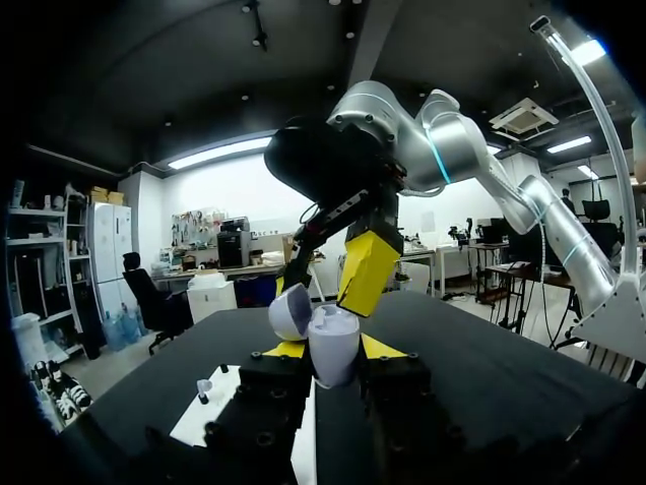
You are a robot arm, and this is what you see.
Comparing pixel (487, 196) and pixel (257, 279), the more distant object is pixel (487, 196).
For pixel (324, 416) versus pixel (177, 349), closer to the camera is pixel (324, 416).
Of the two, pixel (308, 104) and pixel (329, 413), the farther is pixel (308, 104).
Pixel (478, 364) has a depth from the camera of 7.9 inches.
